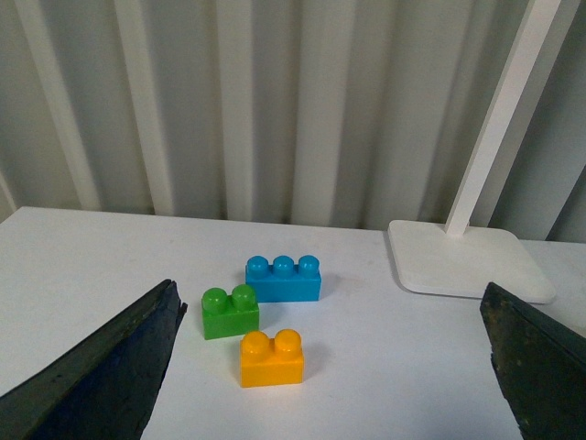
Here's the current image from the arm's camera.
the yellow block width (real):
63 millimeters
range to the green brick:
415 millimeters
